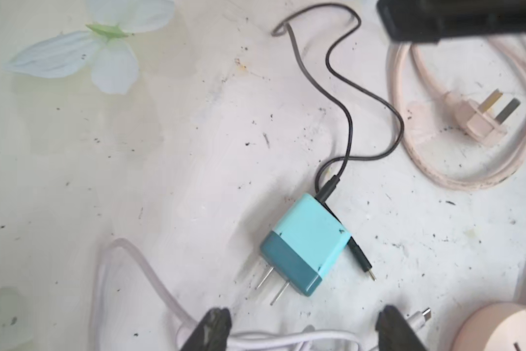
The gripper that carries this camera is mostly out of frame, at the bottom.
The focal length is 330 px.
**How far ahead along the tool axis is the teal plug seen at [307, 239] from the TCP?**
roughly 93 mm

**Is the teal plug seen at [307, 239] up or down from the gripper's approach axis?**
down

